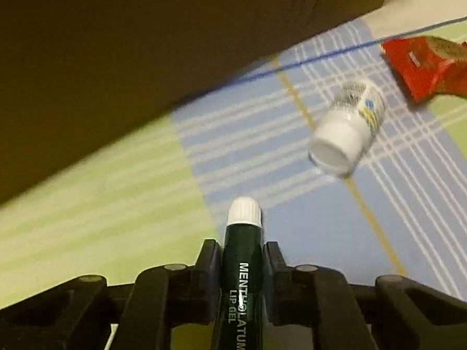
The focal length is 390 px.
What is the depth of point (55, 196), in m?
0.18
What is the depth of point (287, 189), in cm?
18.4
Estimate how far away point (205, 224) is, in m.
0.17
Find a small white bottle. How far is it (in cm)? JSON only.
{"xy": [342, 137], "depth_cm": 17.2}
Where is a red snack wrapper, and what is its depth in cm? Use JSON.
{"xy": [431, 66], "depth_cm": 20.0}
